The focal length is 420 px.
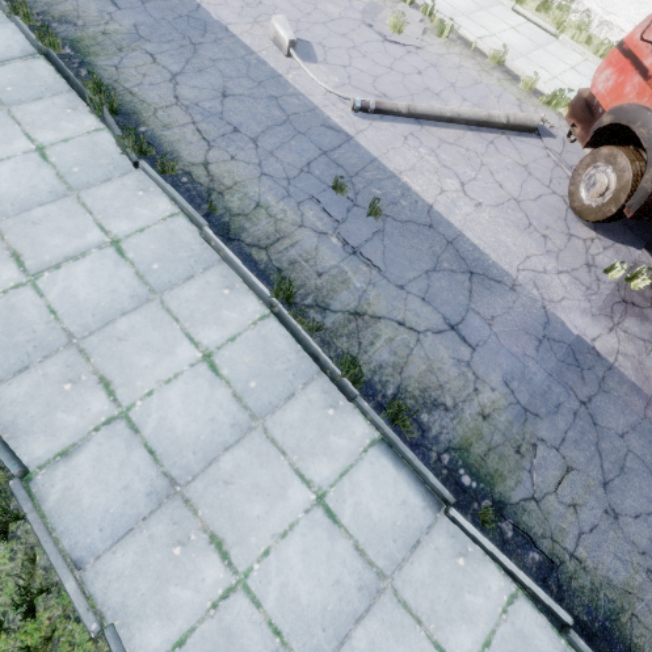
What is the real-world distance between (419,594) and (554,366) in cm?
347

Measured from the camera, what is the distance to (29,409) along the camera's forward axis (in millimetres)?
4315

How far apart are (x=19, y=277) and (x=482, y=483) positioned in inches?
231

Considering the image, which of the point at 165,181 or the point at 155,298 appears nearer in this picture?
the point at 155,298

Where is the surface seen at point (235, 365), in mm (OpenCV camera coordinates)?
(-1058, 438, 4971)

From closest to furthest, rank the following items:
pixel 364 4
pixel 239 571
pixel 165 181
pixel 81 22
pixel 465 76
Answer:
1. pixel 239 571
2. pixel 165 181
3. pixel 81 22
4. pixel 465 76
5. pixel 364 4

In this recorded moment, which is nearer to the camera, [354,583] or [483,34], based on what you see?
[354,583]

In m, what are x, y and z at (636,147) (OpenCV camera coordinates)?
(5.16, -2.97, 6.71)

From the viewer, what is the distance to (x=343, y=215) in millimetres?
6351

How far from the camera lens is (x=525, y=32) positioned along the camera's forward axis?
10958mm

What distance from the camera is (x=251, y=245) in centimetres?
578

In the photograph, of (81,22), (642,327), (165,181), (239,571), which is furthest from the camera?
(81,22)

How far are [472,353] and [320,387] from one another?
7.22 feet

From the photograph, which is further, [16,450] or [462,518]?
[462,518]

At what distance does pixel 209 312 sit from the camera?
17.1 ft

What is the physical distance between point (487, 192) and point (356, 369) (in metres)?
4.60

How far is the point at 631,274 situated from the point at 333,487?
606 centimetres

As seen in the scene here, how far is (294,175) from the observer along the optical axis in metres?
6.58

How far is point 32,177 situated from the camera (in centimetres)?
552

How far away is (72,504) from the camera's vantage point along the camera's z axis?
159 inches

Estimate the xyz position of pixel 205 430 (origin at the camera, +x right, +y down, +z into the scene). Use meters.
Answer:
(-1.28, 1.09, 4.58)

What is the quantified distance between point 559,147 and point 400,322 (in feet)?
19.9

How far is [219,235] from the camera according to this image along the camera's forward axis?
5.75 meters
